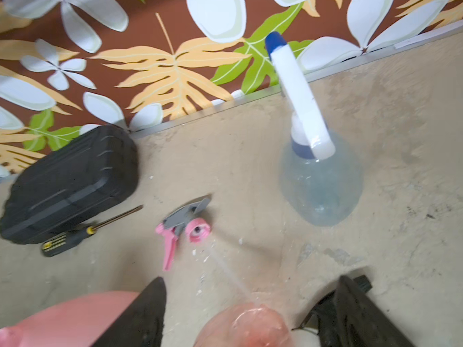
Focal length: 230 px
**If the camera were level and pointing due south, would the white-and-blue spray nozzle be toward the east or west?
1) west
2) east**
1) west

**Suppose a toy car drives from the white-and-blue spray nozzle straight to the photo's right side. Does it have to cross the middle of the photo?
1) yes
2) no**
2) no

